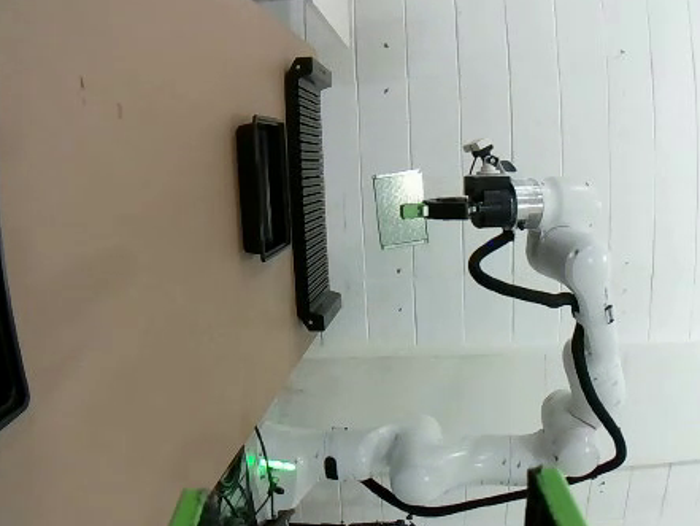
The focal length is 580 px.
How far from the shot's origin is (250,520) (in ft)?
3.387

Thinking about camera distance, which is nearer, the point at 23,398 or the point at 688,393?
the point at 23,398

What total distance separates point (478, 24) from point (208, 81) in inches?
64.77

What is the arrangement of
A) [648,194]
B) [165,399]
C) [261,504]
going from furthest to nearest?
[648,194] > [261,504] > [165,399]

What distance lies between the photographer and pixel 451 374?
2156 millimetres

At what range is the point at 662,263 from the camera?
1950 mm

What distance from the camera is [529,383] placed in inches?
83.12

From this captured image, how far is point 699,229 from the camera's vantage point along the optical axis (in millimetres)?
1915

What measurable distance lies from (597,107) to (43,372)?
6.720ft

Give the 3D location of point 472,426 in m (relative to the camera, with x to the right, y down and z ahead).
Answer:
(0.481, 0.644, 2.169)

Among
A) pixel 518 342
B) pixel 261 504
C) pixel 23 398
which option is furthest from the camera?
pixel 518 342

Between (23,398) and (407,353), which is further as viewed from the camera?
(407,353)

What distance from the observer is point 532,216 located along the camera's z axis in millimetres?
896

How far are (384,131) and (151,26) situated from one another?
1.658 metres

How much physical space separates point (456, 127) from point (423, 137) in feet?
0.417

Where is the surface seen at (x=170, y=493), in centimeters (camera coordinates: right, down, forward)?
(-17.2, 21.3, 49.3)

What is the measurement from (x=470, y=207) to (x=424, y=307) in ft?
4.299

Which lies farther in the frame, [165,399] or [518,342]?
[518,342]

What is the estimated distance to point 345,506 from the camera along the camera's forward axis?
225.1 centimetres

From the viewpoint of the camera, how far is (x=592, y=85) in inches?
75.83

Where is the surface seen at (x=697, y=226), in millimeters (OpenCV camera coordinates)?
(1321, -164, 1915)

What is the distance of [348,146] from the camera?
211.5cm

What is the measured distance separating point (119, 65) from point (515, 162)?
5.837 feet
